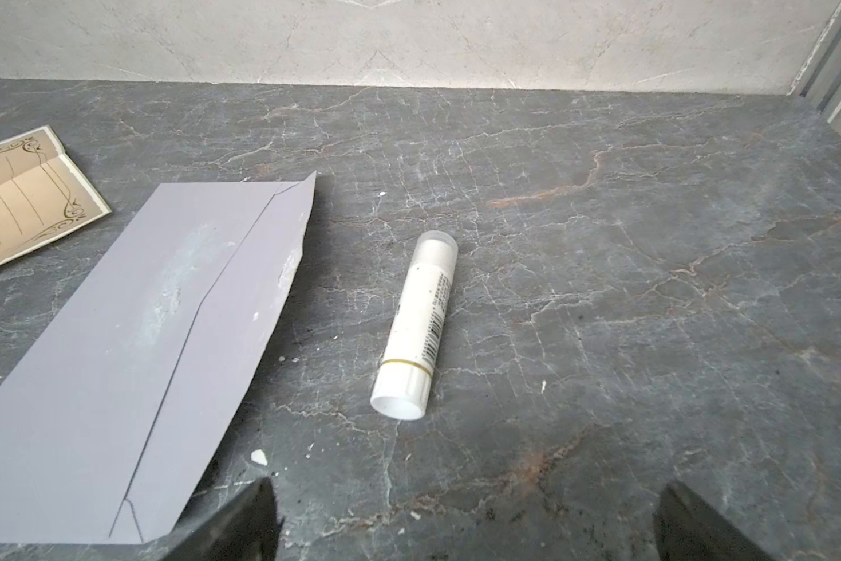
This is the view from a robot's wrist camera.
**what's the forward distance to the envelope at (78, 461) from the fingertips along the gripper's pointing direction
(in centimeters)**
6.0

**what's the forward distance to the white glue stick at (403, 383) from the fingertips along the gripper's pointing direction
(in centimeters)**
7.0

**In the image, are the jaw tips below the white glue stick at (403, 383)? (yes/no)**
yes

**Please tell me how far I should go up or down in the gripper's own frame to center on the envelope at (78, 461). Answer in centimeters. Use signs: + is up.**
-6.0

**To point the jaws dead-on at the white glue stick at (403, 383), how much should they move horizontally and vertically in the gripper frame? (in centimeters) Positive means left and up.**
[+2.7, -2.8]

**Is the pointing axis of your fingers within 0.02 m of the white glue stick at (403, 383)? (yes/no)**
no

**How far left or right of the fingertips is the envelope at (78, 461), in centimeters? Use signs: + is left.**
+17.4

